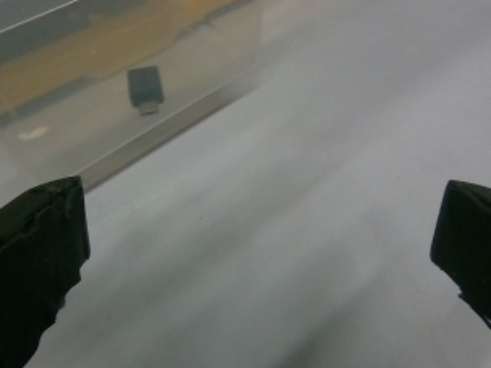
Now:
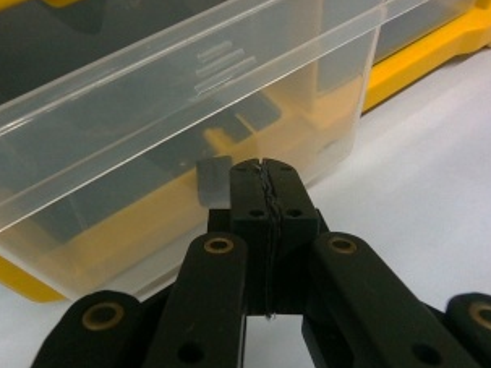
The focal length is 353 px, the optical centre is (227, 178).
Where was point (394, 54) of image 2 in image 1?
out of view
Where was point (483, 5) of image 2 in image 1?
out of view
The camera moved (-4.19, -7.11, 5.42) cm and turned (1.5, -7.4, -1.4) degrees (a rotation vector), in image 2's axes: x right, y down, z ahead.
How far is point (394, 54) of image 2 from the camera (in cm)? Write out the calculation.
Match in image 1: out of view, so can't triangulate
Estimated depth: about 17.3 cm
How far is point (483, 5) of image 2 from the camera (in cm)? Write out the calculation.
Match in image 1: out of view, so can't triangulate
Estimated depth: about 18.3 cm
